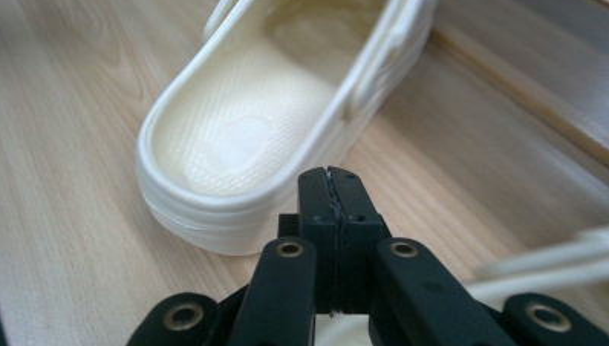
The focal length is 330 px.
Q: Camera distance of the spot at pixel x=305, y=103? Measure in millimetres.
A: 223 mm
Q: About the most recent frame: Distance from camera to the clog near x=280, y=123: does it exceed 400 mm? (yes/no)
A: no
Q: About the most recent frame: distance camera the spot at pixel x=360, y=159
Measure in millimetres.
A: 208 mm
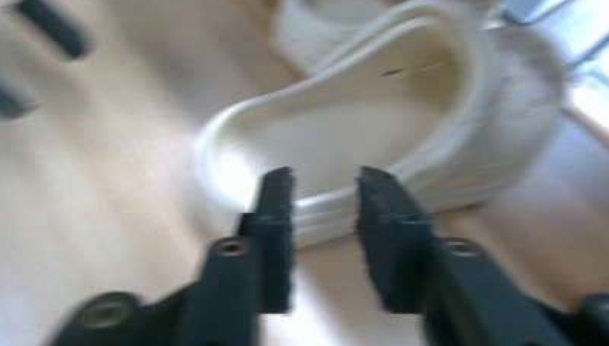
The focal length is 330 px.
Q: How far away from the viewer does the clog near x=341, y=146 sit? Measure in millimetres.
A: 245 mm
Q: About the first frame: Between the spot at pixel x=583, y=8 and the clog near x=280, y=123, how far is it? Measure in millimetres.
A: 344 mm
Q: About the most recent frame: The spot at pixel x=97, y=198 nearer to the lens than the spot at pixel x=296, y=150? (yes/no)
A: yes
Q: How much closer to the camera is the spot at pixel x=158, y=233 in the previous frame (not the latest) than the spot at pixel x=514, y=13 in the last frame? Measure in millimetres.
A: 1197 mm
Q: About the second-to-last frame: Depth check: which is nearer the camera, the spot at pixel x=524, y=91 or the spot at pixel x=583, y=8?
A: the spot at pixel x=524, y=91
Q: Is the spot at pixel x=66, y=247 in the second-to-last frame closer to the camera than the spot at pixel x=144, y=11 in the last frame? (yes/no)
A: yes
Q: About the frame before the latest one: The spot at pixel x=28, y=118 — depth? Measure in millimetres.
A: 199 mm
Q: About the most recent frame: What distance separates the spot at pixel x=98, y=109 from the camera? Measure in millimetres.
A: 228 mm
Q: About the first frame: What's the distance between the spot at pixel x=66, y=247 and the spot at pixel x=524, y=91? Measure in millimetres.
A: 309 mm
